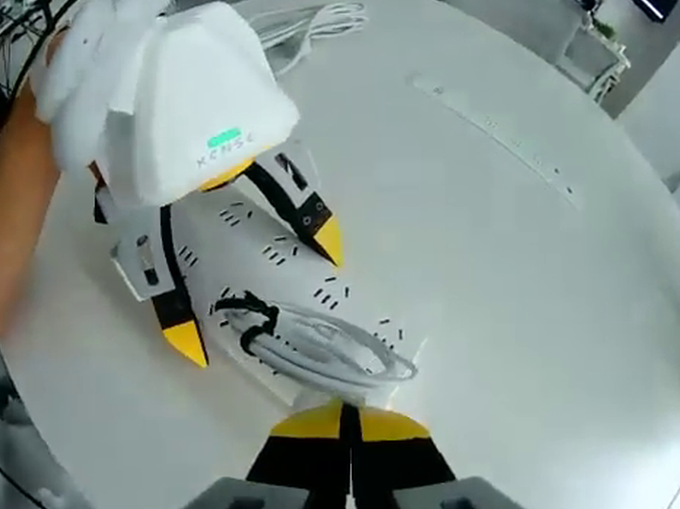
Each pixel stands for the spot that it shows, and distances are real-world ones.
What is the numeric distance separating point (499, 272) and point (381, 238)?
0.381 feet

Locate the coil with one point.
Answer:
(323, 343)

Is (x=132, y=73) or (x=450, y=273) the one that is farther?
(x=450, y=273)

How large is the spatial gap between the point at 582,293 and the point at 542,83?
0.512 m

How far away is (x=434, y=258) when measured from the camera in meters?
0.250

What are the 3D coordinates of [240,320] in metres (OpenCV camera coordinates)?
(-0.061, 0.039, 0.178)

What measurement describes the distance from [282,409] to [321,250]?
0.365 feet

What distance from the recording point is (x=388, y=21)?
0.477 meters

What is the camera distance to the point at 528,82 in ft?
1.546

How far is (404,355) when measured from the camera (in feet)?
0.600

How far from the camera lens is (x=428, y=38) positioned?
462 millimetres

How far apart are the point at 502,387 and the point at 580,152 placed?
0.446 metres

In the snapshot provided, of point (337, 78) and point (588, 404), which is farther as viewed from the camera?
point (337, 78)

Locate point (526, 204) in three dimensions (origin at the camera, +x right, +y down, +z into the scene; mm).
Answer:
(210, -60, 301)

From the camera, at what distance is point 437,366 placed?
0.211 meters

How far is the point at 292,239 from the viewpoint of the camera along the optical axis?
0.212 meters

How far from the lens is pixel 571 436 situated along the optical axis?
193 mm

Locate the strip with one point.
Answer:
[242, 241]
